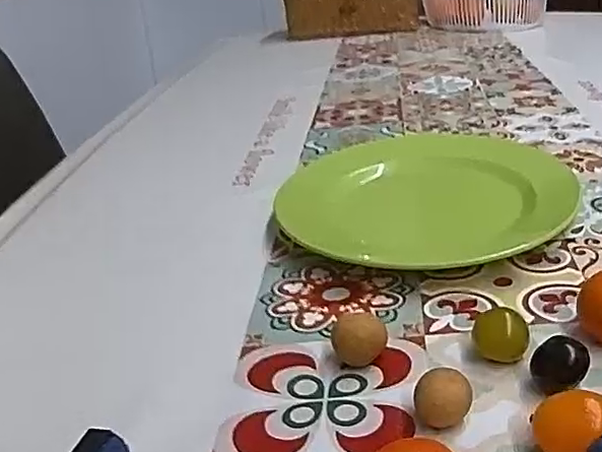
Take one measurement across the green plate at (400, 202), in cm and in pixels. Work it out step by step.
True span ≈ 21.5 cm
Edge pixels: (274, 202), (579, 202)
Span in the image = 579 - 274 = 305 px
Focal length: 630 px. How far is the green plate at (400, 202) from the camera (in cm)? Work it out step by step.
Distance = focal length · true span / span in the image = 630 · 21.5 / 305 = 44.4 cm
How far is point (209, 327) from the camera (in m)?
0.358
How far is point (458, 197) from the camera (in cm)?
46.0
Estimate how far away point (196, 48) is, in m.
2.070
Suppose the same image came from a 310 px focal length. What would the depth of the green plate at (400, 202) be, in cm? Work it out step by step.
Distance = focal length · true span / span in the image = 310 · 21.5 / 305 = 21.9 cm
